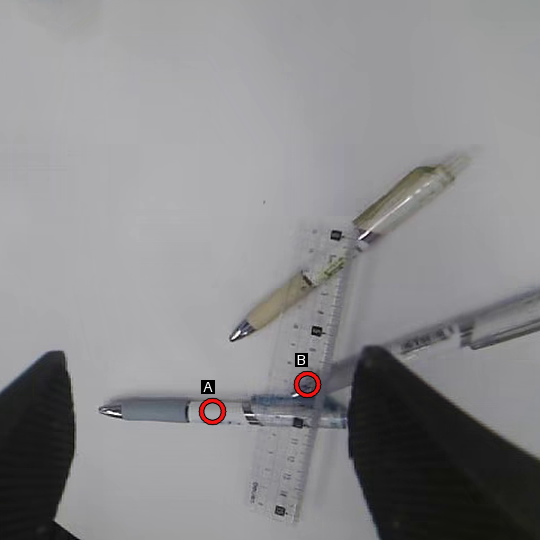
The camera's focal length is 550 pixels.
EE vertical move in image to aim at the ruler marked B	down
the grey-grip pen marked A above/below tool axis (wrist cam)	13cm down
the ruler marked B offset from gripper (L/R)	5cm to the right
